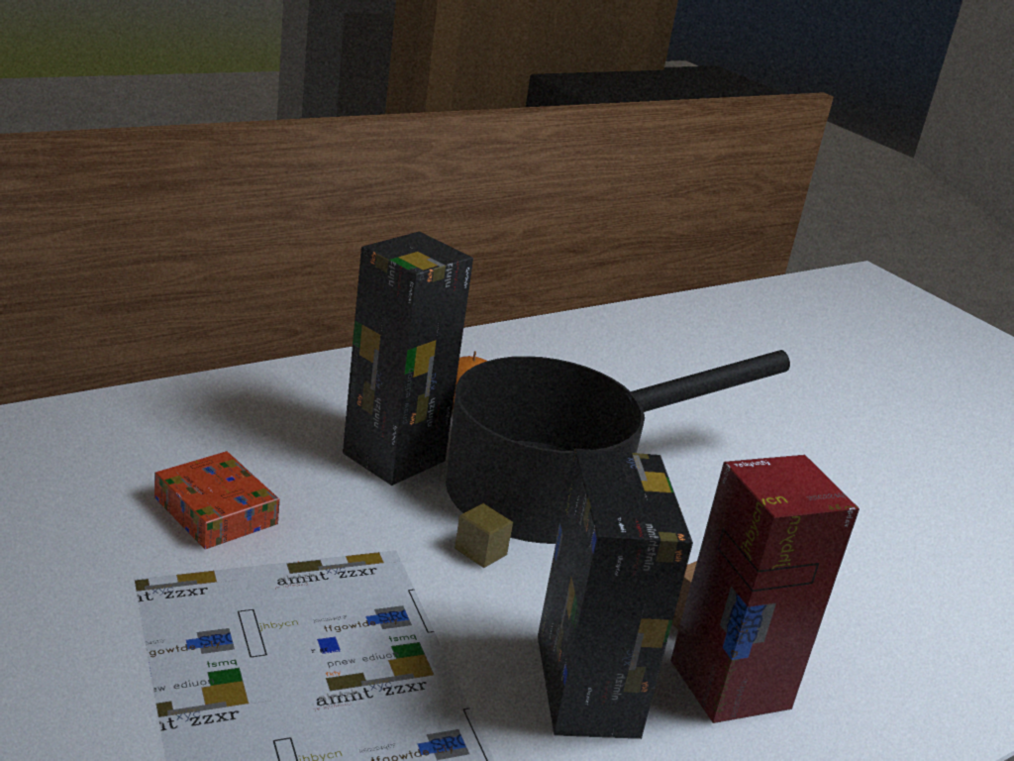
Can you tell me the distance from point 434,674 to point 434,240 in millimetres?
382

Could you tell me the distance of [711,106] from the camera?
1.671 metres

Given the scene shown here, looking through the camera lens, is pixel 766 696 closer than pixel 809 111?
Yes

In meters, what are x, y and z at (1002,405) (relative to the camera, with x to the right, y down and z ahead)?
(0.580, 0.030, 1.422)

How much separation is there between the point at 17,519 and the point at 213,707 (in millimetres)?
268

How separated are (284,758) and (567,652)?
0.200 meters

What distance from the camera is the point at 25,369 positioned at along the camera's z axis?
128.1 cm

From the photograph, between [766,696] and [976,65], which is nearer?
[766,696]

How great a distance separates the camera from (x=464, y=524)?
1.007m

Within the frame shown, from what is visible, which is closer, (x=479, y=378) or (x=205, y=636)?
(x=205, y=636)

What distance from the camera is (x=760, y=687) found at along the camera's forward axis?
34.73 inches

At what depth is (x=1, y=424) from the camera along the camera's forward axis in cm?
109.3

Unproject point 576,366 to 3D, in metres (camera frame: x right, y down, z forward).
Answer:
(0.066, -0.014, 1.148)

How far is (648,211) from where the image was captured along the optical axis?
1698 millimetres

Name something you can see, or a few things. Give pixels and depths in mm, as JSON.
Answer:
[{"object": "pot", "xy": [556, 421], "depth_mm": 1178}]

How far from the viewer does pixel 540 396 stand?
116.8 cm

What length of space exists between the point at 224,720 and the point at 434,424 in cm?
36.4

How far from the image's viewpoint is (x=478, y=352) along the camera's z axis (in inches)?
53.22
